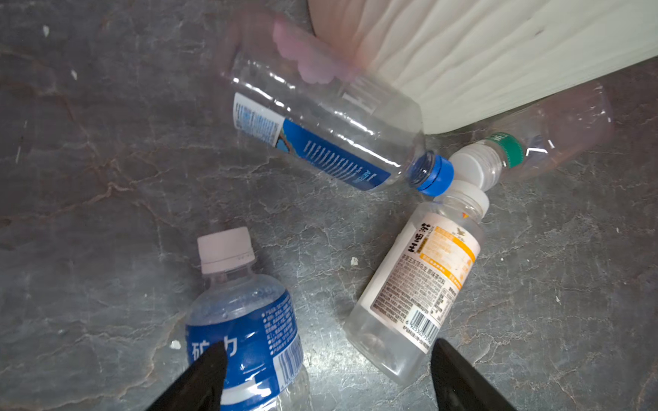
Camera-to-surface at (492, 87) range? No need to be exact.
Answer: 0.15 m
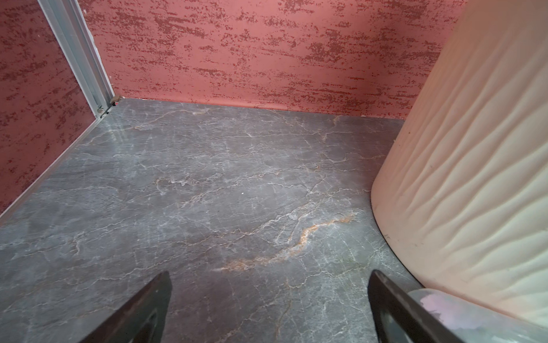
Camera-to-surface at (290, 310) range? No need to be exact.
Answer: 0.18 m
